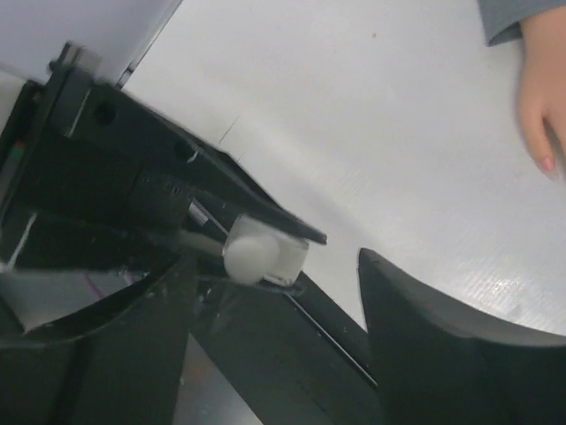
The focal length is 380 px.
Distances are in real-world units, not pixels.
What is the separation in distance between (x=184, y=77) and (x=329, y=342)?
418 mm

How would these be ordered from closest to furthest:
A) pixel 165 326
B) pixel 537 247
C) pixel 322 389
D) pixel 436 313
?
pixel 436 313
pixel 165 326
pixel 537 247
pixel 322 389

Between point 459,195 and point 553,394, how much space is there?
382mm

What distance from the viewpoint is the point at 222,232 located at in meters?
0.495

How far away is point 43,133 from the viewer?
0.397ft

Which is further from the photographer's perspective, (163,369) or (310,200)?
(310,200)

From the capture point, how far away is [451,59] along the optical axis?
0.413m

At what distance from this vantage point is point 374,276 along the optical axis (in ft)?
0.400

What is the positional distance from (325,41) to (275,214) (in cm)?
37.7

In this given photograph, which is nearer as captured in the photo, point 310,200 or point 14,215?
point 14,215

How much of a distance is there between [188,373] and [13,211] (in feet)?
1.378

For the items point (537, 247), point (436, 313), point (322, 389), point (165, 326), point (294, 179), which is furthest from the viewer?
point (294, 179)

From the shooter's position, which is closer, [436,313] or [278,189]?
[436,313]

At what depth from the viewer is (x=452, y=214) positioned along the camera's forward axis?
1.298 ft

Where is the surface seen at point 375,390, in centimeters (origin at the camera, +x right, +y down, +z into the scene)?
(9.9, 19.1, 39.9)

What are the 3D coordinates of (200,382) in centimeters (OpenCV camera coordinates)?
(-10.6, 21.7, 47.6)

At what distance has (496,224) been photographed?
379 mm

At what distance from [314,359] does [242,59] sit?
1.307 ft

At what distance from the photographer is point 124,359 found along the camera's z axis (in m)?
0.078

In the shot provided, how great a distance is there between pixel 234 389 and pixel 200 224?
0.705 feet

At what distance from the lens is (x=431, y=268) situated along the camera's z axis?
39.7 cm

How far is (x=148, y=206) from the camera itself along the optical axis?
6.59 inches

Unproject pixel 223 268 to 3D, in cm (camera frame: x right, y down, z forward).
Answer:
(-2.6, 2.5, 16.5)
